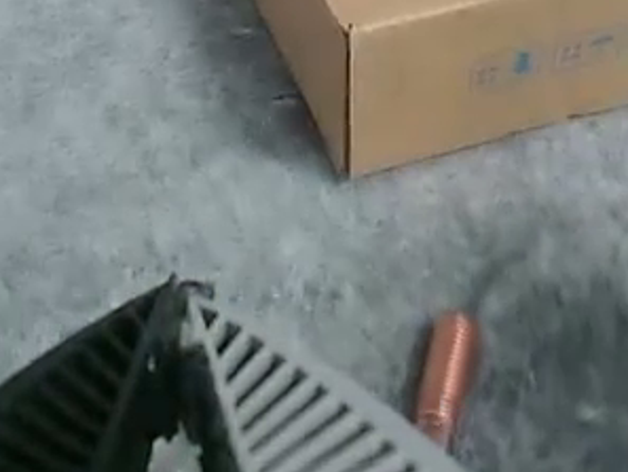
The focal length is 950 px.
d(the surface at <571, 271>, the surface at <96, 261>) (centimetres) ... 12
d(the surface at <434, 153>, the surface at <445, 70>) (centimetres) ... 3
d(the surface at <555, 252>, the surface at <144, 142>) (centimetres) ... 11
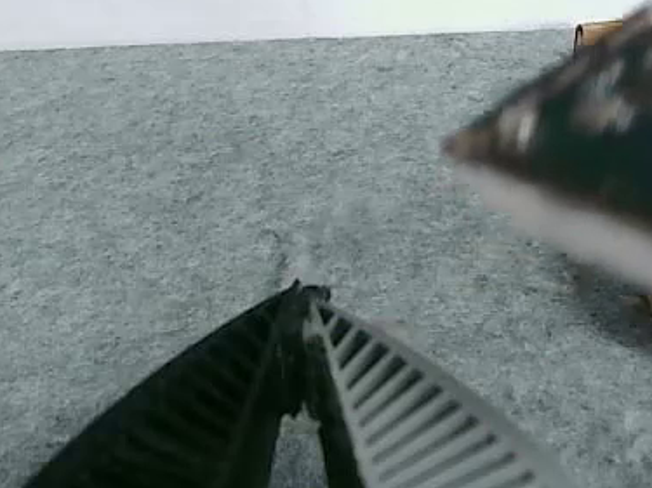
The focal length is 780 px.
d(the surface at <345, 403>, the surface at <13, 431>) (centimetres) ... 20
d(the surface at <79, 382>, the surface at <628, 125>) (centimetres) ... 24
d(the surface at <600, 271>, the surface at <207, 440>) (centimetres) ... 22
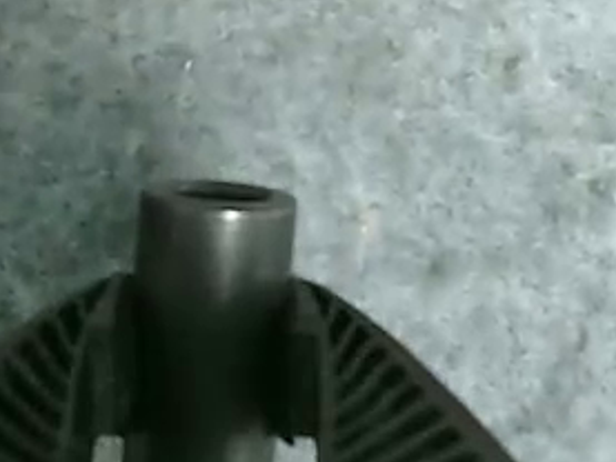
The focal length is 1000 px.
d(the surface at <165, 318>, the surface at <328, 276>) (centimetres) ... 6
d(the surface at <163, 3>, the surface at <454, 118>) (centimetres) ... 6
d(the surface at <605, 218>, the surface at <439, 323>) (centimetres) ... 4
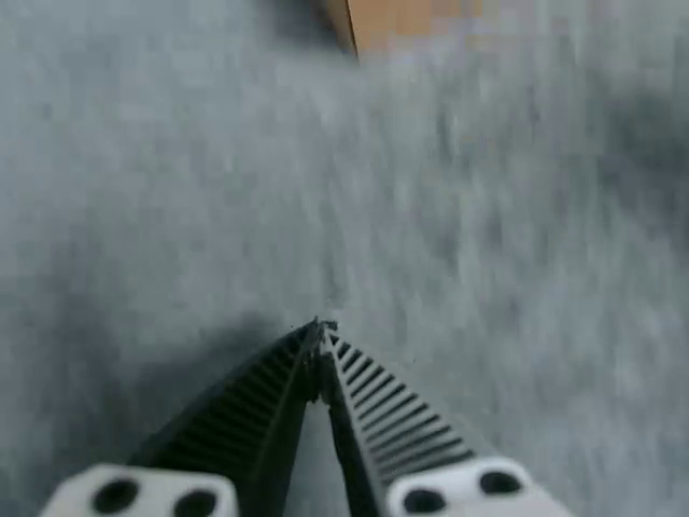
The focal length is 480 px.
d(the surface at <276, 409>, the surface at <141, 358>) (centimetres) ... 9
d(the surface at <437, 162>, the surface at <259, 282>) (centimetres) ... 8
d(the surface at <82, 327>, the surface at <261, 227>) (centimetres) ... 7
